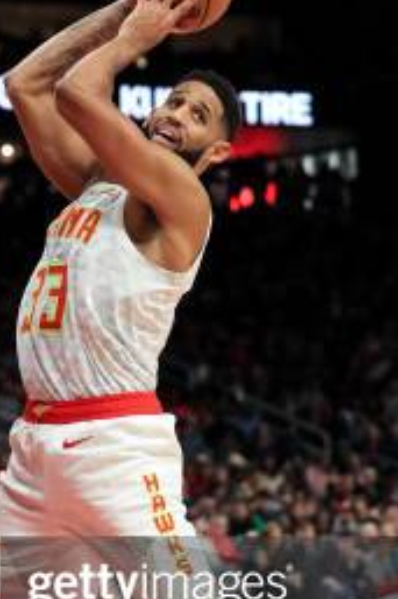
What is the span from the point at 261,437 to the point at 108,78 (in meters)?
20.5

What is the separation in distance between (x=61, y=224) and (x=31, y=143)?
36 cm

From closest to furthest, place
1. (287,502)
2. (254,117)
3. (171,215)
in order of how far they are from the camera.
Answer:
1. (171,215)
2. (287,502)
3. (254,117)

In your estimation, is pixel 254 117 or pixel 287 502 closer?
pixel 287 502

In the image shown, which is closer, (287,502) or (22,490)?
(22,490)

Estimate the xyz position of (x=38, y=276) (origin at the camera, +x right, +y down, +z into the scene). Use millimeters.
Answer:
(-479, -70, 6213)

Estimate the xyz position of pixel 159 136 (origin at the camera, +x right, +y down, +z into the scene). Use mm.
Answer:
(-119, -488, 6266)

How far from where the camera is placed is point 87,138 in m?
5.78

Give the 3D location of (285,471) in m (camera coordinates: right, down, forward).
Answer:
(1.01, 2.02, 24.50)

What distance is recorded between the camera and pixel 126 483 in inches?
231

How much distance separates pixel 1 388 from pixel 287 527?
5.74 meters

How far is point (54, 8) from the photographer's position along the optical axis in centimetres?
3398

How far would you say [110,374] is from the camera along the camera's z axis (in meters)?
6.04

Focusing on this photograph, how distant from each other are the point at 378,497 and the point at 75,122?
19086mm

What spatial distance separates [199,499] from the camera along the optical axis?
2196 centimetres

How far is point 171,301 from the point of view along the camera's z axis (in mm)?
6150

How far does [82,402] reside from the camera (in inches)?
237

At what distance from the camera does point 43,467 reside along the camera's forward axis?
5.99 m

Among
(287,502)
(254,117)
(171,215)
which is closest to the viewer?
(171,215)

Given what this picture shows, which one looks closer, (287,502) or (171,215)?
(171,215)

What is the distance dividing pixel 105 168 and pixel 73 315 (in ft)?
1.48

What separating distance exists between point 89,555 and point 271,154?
3174 cm

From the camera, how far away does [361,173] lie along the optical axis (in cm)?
3665
